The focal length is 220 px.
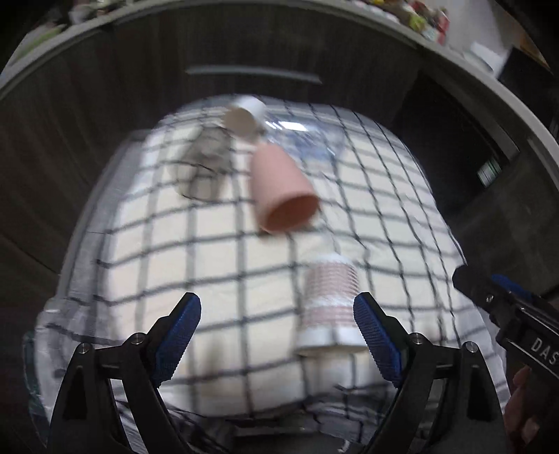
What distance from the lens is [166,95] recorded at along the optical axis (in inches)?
29.93

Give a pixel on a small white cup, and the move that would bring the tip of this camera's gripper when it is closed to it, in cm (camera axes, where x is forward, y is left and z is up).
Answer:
(246, 115), offset (17.4, 4.9, 23.0)

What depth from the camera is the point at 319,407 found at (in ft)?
0.576

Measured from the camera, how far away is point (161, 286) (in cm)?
21.3

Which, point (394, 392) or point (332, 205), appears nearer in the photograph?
point (394, 392)

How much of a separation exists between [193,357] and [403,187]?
1.433 feet

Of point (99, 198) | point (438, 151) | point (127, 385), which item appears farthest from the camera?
point (99, 198)

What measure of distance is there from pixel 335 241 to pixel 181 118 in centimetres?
38.5

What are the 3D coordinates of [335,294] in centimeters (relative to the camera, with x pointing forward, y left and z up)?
(19.1, -5.5, -5.4)

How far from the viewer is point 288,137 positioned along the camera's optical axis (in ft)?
1.129

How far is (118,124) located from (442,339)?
4.570ft

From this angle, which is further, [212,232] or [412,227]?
[412,227]

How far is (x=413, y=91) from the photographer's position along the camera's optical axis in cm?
64.4

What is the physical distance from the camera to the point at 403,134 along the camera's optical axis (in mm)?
781

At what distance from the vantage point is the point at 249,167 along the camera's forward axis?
0.883 ft

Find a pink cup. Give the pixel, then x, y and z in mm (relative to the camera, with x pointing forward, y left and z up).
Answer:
[281, 190], at (216, -5, 47)

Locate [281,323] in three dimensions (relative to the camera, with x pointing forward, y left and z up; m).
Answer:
(0.215, -0.004, -0.091)

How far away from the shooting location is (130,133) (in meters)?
0.907

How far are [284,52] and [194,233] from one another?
840mm
